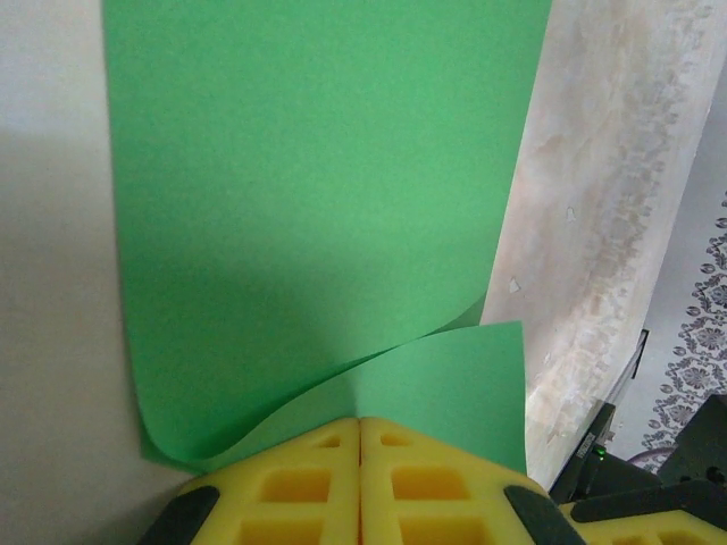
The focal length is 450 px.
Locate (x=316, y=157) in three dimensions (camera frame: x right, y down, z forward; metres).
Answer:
(-0.006, -0.019, 0.070)

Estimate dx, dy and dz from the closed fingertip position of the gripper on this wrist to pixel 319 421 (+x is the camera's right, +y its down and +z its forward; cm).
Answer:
(-0.8, -0.6, -0.8)

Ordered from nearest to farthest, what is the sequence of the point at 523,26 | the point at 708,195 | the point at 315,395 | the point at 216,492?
the point at 216,492
the point at 315,395
the point at 523,26
the point at 708,195

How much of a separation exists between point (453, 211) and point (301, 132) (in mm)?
51

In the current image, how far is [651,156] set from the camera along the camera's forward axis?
0.284 metres

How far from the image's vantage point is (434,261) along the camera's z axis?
10.6 cm

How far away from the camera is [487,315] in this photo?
139mm

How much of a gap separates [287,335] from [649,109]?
256 millimetres

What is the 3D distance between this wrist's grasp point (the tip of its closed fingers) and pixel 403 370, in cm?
1.9

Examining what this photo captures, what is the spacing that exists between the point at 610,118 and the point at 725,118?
1.616 ft

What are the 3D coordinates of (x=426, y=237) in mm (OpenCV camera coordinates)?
(16, -9, 101)

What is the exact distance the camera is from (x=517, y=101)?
0.378 feet

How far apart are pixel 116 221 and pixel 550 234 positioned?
15.3cm

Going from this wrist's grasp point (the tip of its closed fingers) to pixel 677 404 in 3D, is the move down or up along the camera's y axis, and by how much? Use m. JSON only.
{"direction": "down", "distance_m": 0.146}

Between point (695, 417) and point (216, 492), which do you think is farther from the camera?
point (695, 417)

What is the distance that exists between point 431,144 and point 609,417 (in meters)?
0.476

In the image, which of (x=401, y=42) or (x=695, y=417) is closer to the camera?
(x=401, y=42)

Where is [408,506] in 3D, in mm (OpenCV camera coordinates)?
(7, 31, 59)

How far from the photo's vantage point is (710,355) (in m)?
0.584

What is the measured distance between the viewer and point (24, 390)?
0.046 meters

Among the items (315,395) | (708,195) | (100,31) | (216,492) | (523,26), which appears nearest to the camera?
(100,31)

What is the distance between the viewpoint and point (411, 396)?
0.108 m

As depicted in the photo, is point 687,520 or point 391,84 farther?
point 687,520

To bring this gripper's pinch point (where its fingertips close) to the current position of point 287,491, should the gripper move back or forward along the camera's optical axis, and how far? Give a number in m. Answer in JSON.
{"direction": "back", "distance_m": 0.022}

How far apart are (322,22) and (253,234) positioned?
31mm

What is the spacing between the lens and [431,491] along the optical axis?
73 mm

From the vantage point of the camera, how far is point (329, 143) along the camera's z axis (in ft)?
0.233
